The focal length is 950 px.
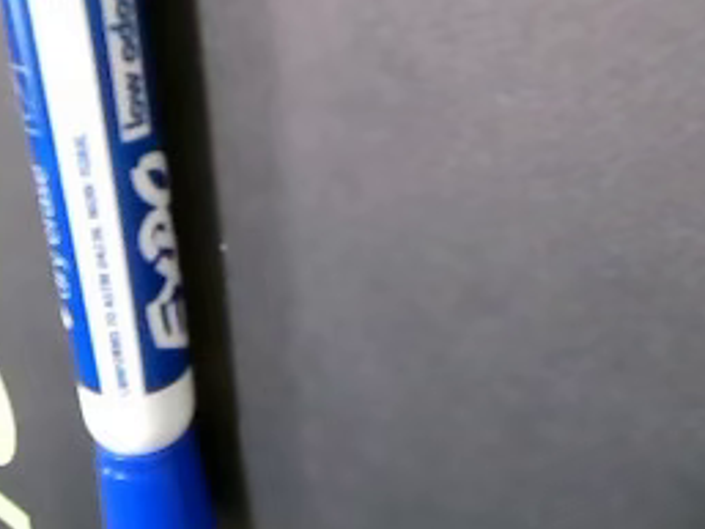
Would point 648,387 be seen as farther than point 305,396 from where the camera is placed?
No

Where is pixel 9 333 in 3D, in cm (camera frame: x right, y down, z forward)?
(-8.0, 1.6, 22.3)

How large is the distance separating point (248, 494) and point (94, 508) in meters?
0.060

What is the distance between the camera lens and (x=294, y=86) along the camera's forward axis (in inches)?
5.45

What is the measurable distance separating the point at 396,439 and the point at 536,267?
0.146 ft

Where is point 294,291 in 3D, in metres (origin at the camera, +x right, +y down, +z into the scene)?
(-0.009, 0.004, 0.156)

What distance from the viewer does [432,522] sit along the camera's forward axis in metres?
0.161

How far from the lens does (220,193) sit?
156mm

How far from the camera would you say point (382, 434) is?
16.0cm

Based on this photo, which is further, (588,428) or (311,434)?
(311,434)

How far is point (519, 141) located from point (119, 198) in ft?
0.200

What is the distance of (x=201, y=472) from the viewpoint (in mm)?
181

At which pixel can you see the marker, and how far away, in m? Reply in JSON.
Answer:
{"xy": [97, 185], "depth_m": 0.141}

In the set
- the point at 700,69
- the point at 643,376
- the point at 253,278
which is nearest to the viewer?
the point at 700,69

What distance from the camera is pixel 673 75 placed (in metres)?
0.108

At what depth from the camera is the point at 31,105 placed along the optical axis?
138mm

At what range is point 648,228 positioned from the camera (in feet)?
0.387
